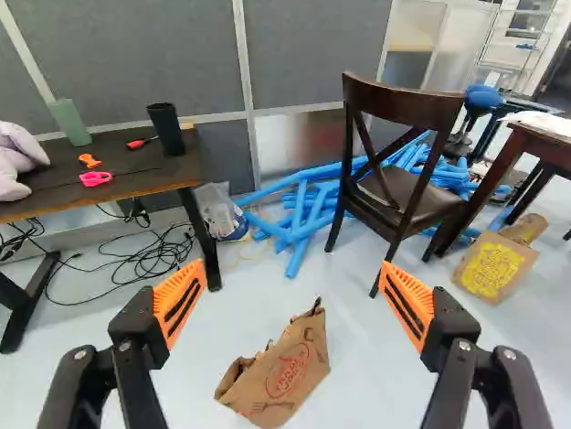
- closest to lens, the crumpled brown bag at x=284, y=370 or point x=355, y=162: the crumpled brown bag at x=284, y=370
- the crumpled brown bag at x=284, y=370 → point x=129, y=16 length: 149.1 cm
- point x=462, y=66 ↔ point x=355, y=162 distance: 100.8 cm
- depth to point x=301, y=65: 120.6 cm
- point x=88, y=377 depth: 9.5 cm
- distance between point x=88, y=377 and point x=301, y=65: 143.2 cm
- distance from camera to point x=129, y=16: 91.6 cm
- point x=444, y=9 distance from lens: 125.6 cm
